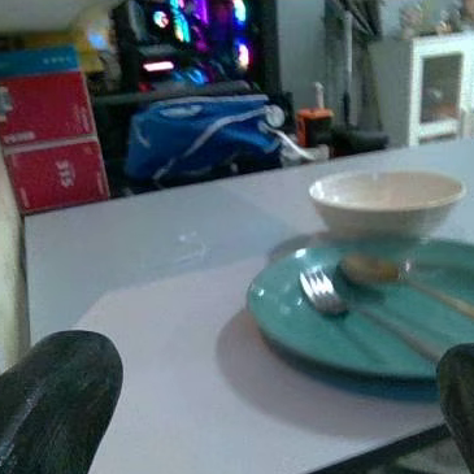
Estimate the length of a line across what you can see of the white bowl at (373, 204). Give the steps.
True size ≈ 12.1 cm
Edge pixels: (314, 204), (453, 204)
Size in the image = 453 - 314 = 139 px
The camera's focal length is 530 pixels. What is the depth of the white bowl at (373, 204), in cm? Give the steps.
Depth = focal length · true size / size in the image = 530 · 12.1 / 139 = 46.1 cm
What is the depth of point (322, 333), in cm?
38.1
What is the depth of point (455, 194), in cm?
50.8
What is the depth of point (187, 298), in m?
0.468
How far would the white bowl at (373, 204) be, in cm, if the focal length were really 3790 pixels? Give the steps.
Depth = focal length · true size / size in the image = 3790 · 12.1 / 139 = 329.9 cm
